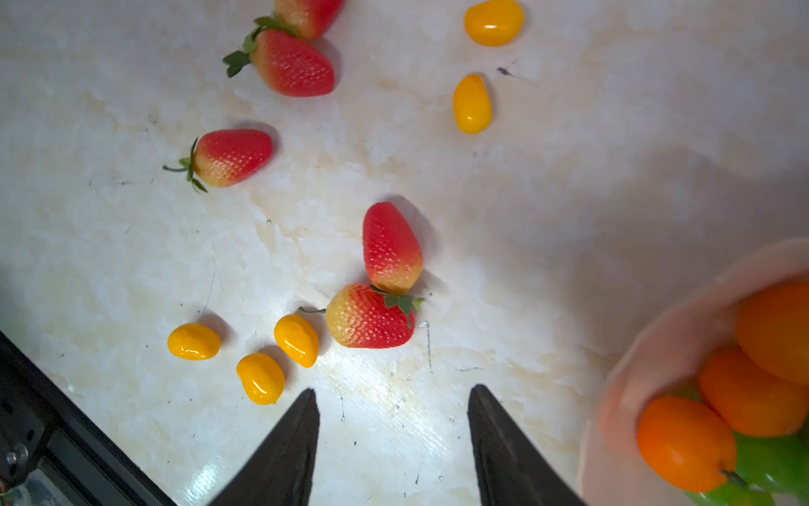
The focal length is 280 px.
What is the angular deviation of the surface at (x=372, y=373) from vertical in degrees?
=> Approx. 90°
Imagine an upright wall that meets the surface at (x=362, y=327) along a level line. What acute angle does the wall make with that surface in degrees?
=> Approx. 75°
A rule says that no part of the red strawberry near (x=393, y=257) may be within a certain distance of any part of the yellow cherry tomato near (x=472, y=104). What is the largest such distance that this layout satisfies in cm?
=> Approx. 7 cm
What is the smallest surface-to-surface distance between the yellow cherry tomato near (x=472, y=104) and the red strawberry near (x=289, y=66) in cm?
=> Approx. 9 cm
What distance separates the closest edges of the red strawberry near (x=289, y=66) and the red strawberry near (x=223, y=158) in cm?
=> Approx. 3 cm
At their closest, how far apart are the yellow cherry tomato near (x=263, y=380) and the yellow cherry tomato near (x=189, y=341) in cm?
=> Approx. 2 cm
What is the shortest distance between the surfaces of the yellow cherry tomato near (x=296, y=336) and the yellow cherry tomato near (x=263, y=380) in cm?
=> Approx. 2 cm
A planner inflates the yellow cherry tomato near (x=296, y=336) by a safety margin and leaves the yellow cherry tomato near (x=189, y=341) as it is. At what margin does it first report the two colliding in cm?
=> Approx. 5 cm
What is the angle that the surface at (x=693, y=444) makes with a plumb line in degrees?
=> Approx. 69°
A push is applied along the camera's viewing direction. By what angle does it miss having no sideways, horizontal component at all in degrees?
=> Approx. 7°
